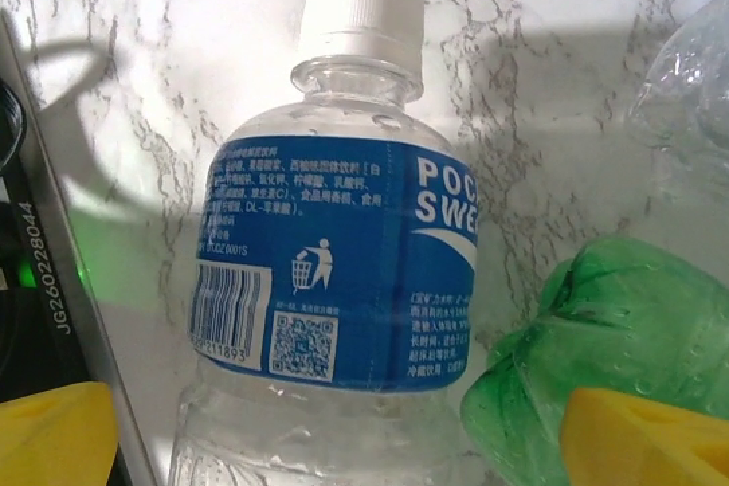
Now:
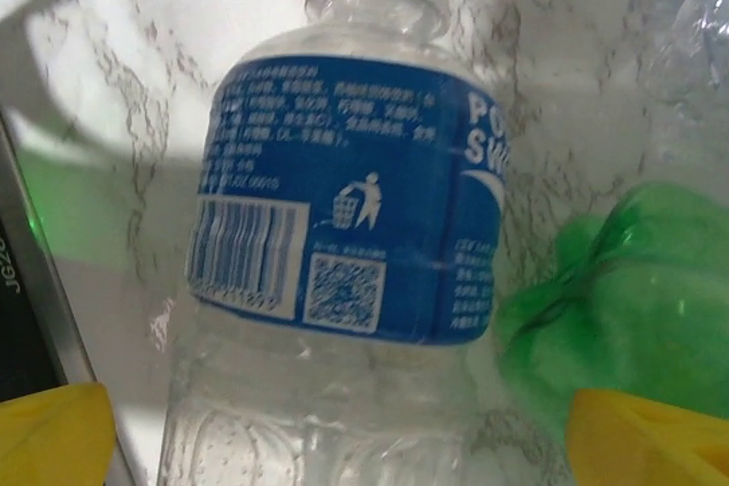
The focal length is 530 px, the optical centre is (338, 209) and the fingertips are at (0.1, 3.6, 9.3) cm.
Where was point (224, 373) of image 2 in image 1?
[209, 416]
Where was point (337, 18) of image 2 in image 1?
[320, 91]
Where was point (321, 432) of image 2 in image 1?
[286, 472]
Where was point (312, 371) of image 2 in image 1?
[277, 416]
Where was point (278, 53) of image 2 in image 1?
[251, 134]
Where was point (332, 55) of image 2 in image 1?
[291, 135]
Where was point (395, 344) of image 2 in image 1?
[352, 392]
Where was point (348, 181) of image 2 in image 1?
[303, 247]
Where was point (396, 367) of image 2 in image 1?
[357, 412]
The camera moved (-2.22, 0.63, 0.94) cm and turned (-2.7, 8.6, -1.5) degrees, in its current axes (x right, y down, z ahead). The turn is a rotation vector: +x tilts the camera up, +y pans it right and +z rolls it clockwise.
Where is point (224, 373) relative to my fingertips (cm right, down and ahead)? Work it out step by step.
Same point in image 1: (209, 416)
Lens distortion: small
Corrected for the turn = (209, 416) rotated by (2.7, -8.6, 1.5) degrees = (119, 393)
Parallax in x = 119 - 224 = -105 px
Pixels from centre = 119 - 338 = -219 px
Depth = (focal length × move right - pixels from centre × move ahead) / parallax = (530 × (-2.22) - (-219) × 0.94) / (-105) = (-1176.6 - (-205.86)) / (-105) = -970.74 / (-105) = 9.2 cm
Right of the camera = (x - centre x) × depth / focal length = (224 - 338) × 9.2 / 530 = -2.0 cm
Down from the camera = (y - centre y) × depth / focal length = (373 - 209) × 9.2 / 530 = 2.8 cm
From the fingertips = (right, down, depth) - fingertips = (-2.0, 2.8, 9.2) - (0.1, 3.6, 9.3) = (-2.1, -0.8, -0.1) cm
Is that point where the fingertips would close? maybe
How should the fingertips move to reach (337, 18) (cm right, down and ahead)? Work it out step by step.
Same point in image 1: (320, 91)
Lens distortion: small
Corrected for the turn = (320, 91) rotated by (2.7, -8.6, 1.5) degrees = (242, 61)
Parallax in x = 242 - 337 = -95 px
Pixels from centre = 242 - 338 = -96 px
Depth = (focal length × move right - pixels from centre × move ahead) / parallax = (530 × (-2.22) - (-96) × 0.94) / (-95) = (-1176.6 - (-90.24)) / (-95) = -1086.36 / (-95) = 11.4 cm
Right of the camera = (x - centre x) × depth / focal length = (337 - 338) × 11.4 / 530 = 0.0 cm
Down from the camera = (y - centre y) × depth / focal length = (18 - 209) × 11.4 / 530 = -4.1 cm
From the fingertips = (right, down, depth) - fingertips = (0.0, -4.1, 11.4) - (0.1, 3.6, 9.3) = (-0.1, -7.7, 2.1) cm
Is that point where the fingertips would close? no
